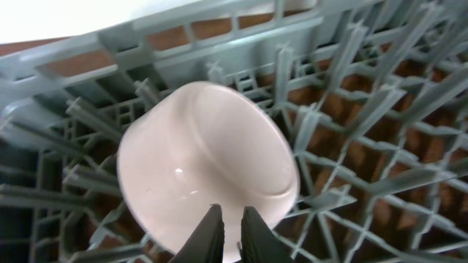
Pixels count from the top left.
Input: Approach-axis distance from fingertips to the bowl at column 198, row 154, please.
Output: 5.0 centimetres.
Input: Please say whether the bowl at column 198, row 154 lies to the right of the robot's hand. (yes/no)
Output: No.
